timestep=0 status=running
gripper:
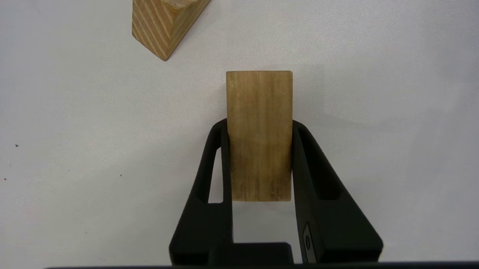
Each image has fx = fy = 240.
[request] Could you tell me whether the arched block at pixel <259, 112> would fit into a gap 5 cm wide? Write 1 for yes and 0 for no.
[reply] 1
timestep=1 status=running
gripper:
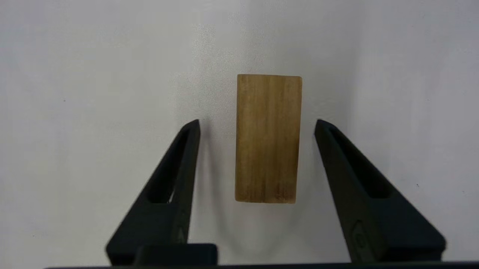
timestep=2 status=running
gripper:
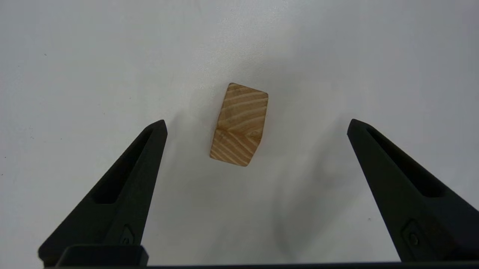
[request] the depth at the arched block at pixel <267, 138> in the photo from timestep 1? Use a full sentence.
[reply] Measured from the camera, the arched block at pixel <267, 138> in the photo from timestep 1 is 10.6 cm away.
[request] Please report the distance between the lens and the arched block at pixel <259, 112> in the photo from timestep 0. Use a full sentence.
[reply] The arched block at pixel <259, 112> in the photo from timestep 0 lies at roughly 10.5 cm from the camera.
